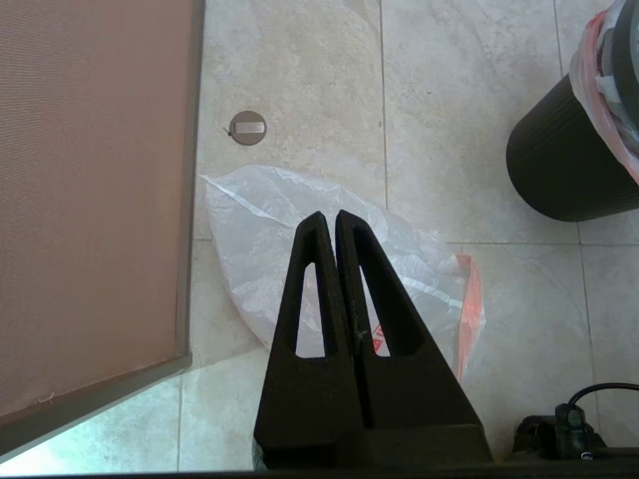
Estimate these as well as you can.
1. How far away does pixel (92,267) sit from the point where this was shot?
35.3 cm
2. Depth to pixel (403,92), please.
74.5 cm
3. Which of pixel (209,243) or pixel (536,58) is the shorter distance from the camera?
pixel (209,243)
